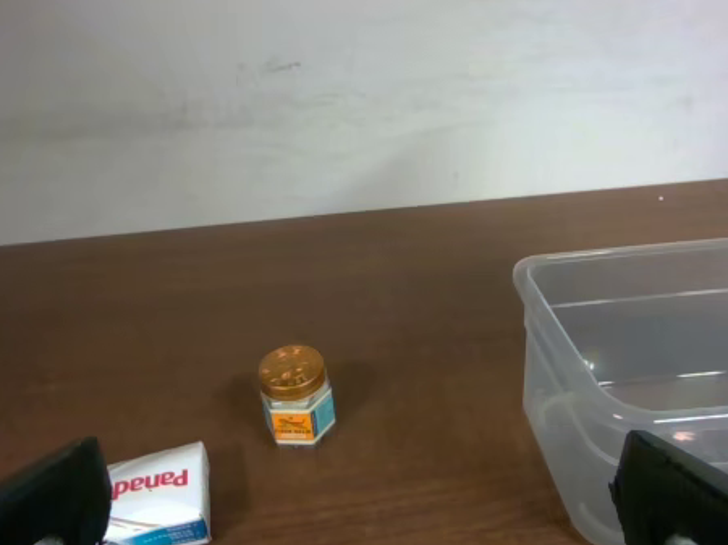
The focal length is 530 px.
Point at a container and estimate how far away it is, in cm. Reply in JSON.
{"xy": [706, 342], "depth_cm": 32.6}
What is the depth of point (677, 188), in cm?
61.9
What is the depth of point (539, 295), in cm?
26.3
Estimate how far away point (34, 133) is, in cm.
56.0
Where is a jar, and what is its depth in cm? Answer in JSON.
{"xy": [292, 369], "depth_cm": 29.9}
